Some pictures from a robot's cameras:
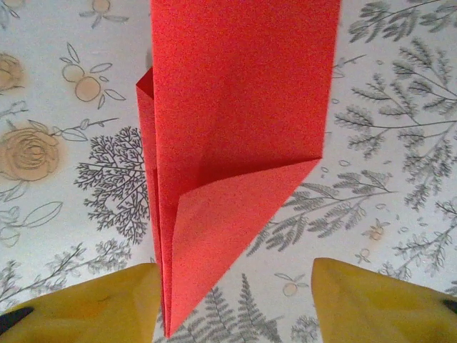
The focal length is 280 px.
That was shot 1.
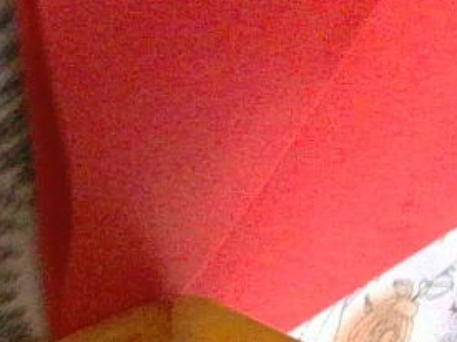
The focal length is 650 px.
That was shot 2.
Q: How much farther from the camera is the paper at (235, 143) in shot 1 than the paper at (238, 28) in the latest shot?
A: 5.6 cm.
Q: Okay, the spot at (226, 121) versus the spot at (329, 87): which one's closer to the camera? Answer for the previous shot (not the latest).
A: The spot at (226, 121).
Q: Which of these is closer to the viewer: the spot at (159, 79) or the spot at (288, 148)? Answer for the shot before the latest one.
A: The spot at (159, 79).
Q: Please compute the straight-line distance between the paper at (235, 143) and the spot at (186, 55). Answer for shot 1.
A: 4.6 cm.
